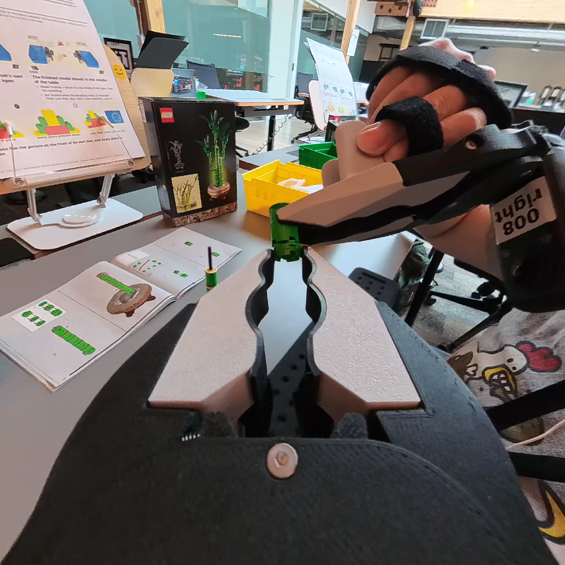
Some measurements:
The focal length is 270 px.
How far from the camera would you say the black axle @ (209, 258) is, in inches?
14.1 in.
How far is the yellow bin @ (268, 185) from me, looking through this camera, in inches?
26.7 in.
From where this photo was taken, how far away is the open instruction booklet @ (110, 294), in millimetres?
448 mm.
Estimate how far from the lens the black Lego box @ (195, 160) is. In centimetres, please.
60.3 cm.
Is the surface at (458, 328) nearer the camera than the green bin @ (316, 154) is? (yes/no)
No.
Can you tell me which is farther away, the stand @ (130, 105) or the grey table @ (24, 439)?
The stand.
